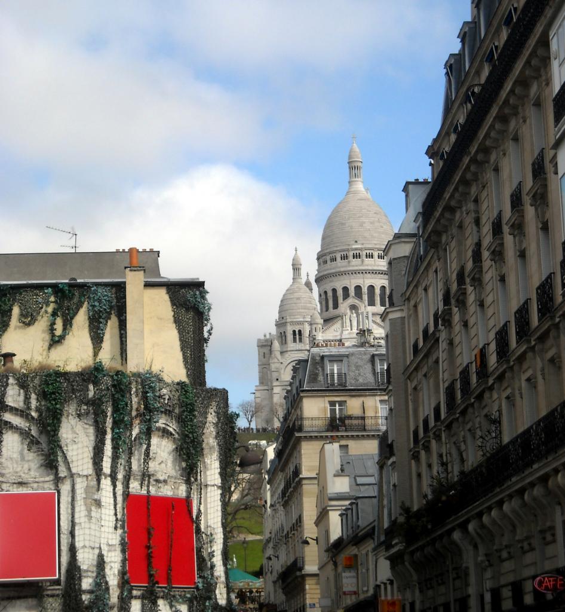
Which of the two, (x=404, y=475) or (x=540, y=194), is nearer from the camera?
(x=540, y=194)

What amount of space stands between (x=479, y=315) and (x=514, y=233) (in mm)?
5005

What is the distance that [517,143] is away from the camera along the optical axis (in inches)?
1152

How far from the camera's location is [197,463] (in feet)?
116

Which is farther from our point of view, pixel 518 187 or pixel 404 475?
pixel 404 475

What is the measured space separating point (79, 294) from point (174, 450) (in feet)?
17.2

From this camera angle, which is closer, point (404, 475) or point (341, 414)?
point (404, 475)

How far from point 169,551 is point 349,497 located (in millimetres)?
26879

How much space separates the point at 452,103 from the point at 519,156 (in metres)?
8.61

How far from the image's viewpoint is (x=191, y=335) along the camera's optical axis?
37.2m

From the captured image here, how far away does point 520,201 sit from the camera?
92.8ft

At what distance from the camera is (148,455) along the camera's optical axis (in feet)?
113

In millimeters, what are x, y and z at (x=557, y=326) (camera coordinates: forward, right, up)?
(25250, 5284, -396)

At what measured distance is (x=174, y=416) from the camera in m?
35.3

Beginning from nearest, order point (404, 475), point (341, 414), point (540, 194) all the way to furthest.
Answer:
point (540, 194) → point (404, 475) → point (341, 414)

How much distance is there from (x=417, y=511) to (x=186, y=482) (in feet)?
23.7

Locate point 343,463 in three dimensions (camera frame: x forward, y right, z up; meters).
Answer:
(63.28, 2.95, -7.58)

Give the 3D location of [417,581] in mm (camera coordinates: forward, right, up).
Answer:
(42250, 4329, -8861)

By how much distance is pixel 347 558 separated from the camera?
2191 inches

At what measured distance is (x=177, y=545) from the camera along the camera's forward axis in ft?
113

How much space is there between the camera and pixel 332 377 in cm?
7256

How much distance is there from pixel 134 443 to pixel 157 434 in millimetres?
765

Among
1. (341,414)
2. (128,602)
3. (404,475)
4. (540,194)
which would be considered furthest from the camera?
(341,414)
